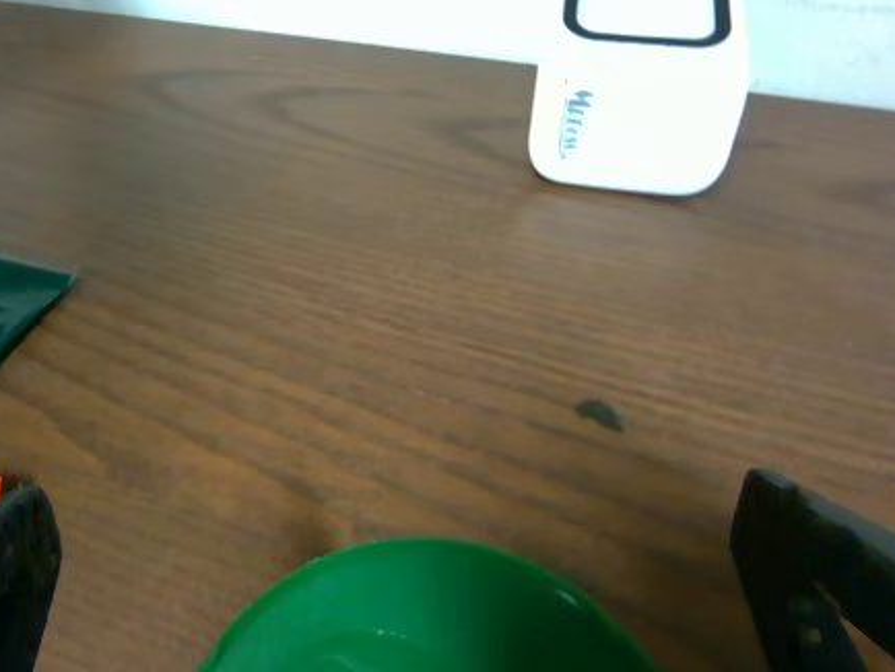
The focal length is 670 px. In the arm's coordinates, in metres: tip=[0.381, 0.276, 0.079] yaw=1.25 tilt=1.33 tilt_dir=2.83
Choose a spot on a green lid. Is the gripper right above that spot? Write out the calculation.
Green lid: pixel (419, 602)
Spot straight below the gripper: (382, 543)
Offset right in the picture ≈ 0.004 m
Offset up in the picture ≈ -0.006 m
Picture right, in the arm's axes = (cos(yaw), sin(yaw)) = (cos(1.25), sin(1.25)) = (0.315, 0.949)
Picture up, in the arm's axes = (-sin(yaw), cos(yaw)) = (-0.949, 0.315)
Move = offset right × picture right + offset up × picture up = 0.004 × (0.315, 0.949) + (-0.006) × (-0.949, 0.315) = (0.007, 0.002) m
Goal = tip + move = (0.381, 0.276) + (0.007, 0.002) = (0.388, 0.278) m
Distance to move = √(0.007² + 0.002²) = 0.007 m
Lined up (within 0.02 m)? 0.007 < 0.02, so yes
